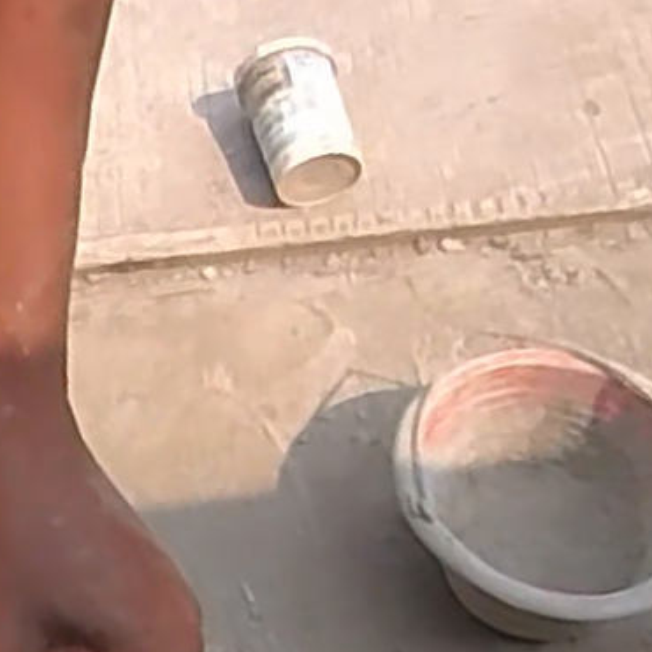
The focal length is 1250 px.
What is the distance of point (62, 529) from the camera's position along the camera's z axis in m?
0.32

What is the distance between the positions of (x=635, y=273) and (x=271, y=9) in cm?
57.6

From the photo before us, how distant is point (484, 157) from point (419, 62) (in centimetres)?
17.2

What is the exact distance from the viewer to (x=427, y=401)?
3.600 ft

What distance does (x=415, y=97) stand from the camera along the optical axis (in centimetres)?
148.1

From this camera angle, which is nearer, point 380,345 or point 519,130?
point 380,345

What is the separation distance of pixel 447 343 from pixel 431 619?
11.88 inches

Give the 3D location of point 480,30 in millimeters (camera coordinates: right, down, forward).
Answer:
(178, -347, 1521)

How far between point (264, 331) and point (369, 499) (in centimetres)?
22.4

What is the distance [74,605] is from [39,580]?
1.1cm

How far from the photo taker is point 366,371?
128.9 cm

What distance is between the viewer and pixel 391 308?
133.4 centimetres

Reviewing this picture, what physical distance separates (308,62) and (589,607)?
0.66 meters

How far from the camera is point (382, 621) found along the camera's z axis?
112.5cm

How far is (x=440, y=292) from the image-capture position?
1345 millimetres

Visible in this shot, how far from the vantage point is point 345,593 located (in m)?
1.14

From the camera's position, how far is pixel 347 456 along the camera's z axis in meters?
1.23

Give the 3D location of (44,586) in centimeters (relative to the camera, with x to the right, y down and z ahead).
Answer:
(-7.3, 6.8, 31.7)

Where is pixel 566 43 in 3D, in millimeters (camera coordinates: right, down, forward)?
(282, -336, 1550)
